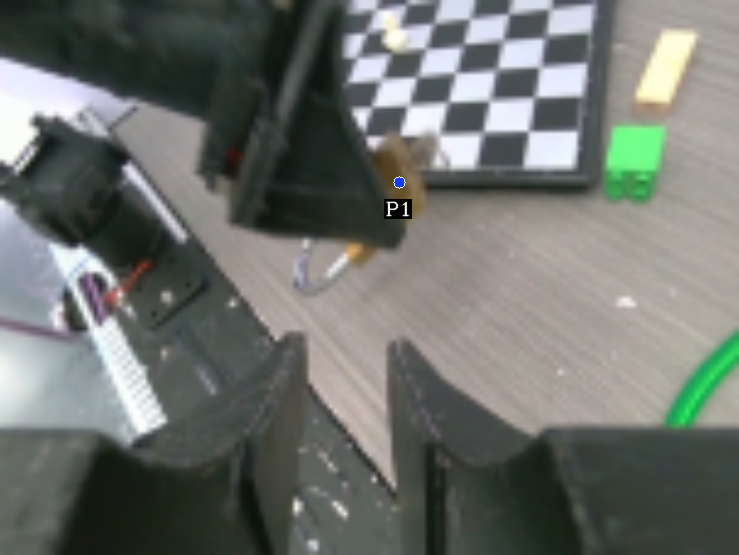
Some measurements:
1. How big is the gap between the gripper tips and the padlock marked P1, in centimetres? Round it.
13 centimeters.
